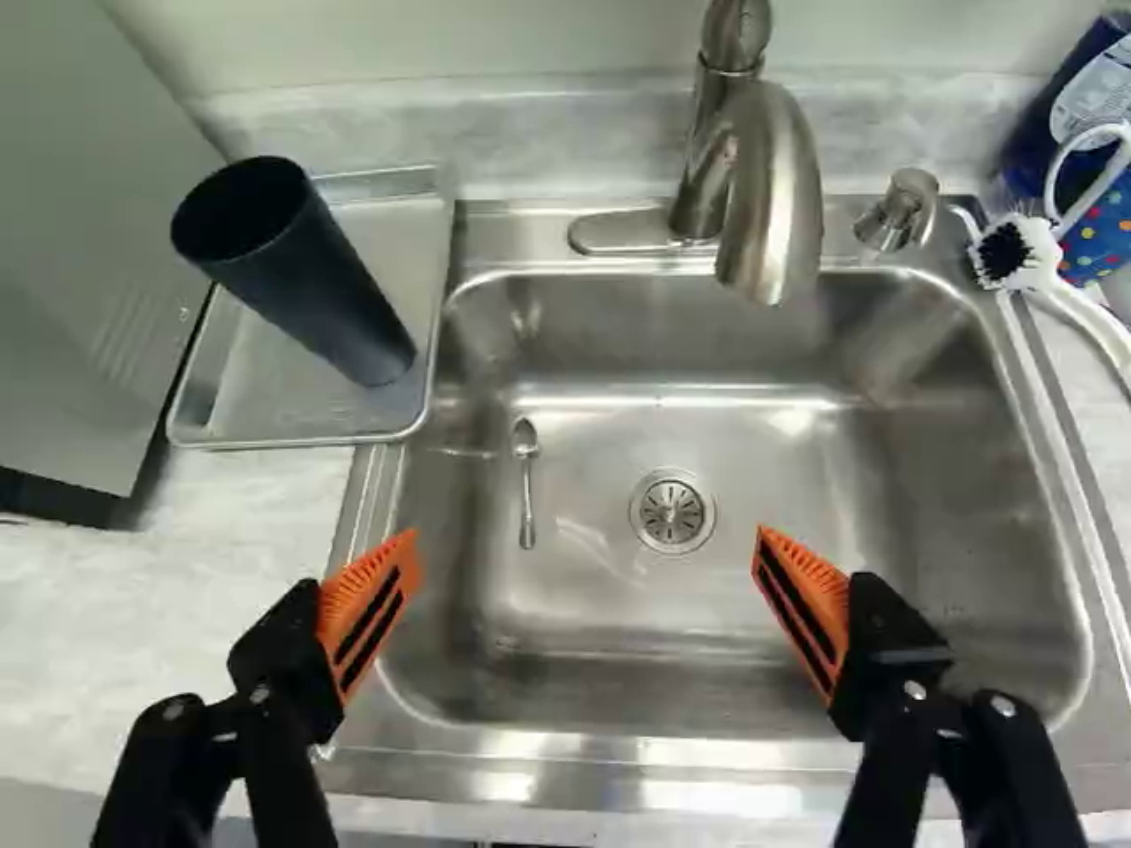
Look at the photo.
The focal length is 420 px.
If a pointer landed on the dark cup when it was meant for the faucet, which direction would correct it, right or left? Right.
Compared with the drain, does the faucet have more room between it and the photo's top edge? No.
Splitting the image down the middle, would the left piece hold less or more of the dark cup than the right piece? More.
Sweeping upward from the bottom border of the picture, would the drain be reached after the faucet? No.
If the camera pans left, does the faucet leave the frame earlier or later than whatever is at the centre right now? Earlier.
